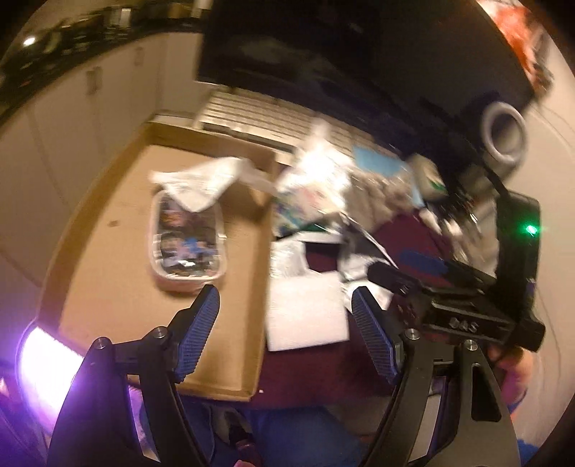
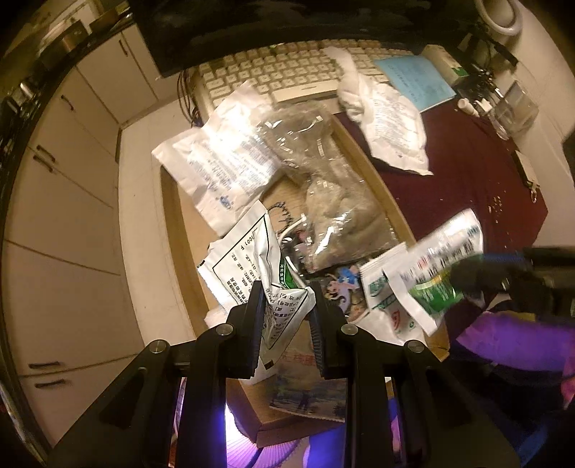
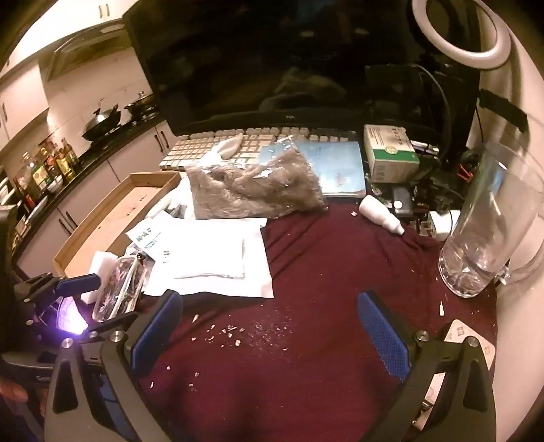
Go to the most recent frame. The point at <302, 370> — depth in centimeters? 14.6 centimeters
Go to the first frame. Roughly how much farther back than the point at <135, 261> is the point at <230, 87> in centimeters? 15.1 centimeters
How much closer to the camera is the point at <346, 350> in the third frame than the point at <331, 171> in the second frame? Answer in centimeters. 4.2 centimeters
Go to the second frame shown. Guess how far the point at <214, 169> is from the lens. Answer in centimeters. 19.3 centimeters
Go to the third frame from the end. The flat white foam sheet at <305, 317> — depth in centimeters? 20.5 centimeters
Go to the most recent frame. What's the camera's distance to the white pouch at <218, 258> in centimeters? 20.9 centimeters
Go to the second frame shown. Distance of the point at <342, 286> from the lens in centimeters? 17.8 centimeters
